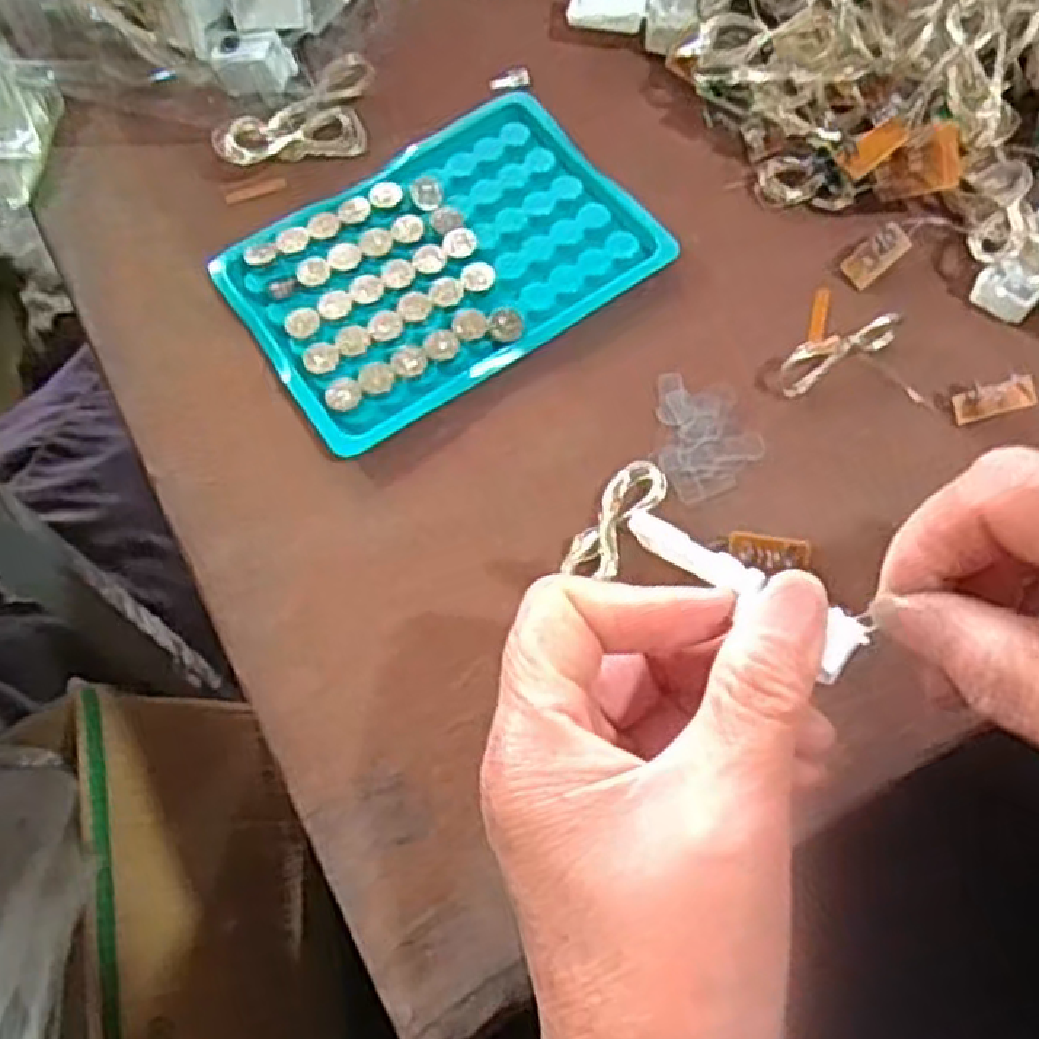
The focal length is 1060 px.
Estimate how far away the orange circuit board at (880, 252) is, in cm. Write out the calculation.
Endpoints: (846, 281), (905, 230)
Physical size ≈ 2.5 cm
Size in pixels = sqrt((905 - 846)^2 + (281 - 230)^2) = 78 px
Depth = focal length * physical size / size in pixels = 1060 * 2.5 / 78 = 34.0 cm
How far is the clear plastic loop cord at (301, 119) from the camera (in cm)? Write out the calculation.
Endpoints: (220, 159), (374, 70)
Physical size ≈ 6.5 cm
Size in pixels = sqrt((374 - 220)^2 + (159 - 70)^2) = 178 px
Depth = focal length * physical size / size in pixels = 1060 * 6.5 / 178 = 38.7 cm
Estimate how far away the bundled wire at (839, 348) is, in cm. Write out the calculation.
Endpoints: (779, 385), (900, 315)
Physical size ≈ 4.3 cm
Size in pixels = sqrt((900 - 779)^2 + (385 - 315)^2) = 140 px
Depth = focal length * physical size / size in pixels = 1060 * 4.3 / 140 = 32.6 cm
